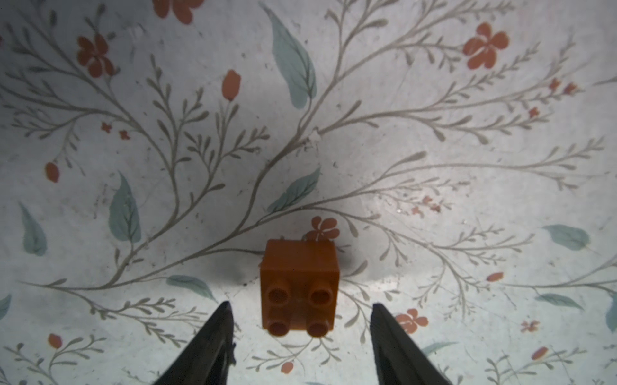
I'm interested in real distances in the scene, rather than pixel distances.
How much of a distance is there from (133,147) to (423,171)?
4.63 inches

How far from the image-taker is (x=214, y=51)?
0.075m

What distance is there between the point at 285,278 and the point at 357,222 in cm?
3.9

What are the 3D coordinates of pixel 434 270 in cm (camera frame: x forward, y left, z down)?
(10.8, -6.3, 3.7)

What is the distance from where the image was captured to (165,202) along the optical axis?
9.4 centimetres

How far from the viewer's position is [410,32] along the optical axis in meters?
0.073

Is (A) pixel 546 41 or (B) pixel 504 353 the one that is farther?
(B) pixel 504 353

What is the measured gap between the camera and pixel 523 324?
12.2cm

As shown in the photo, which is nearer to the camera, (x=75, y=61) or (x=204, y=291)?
(x=75, y=61)

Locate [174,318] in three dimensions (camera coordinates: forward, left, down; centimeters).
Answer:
(11.7, 7.2, 6.4)

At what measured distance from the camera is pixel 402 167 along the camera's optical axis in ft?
0.295

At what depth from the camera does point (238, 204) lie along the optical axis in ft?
0.310

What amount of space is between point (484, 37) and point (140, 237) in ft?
0.513

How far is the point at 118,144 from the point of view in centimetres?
8.5

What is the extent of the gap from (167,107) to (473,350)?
19.8 centimetres

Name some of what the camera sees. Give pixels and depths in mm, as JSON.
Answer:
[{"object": "flowered table", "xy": [433, 133], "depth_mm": 85}, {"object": "orange brick", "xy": [299, 263], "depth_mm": 87}]

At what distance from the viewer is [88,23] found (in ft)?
0.235

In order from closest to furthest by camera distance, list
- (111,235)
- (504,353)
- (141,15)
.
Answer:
(141,15)
(111,235)
(504,353)
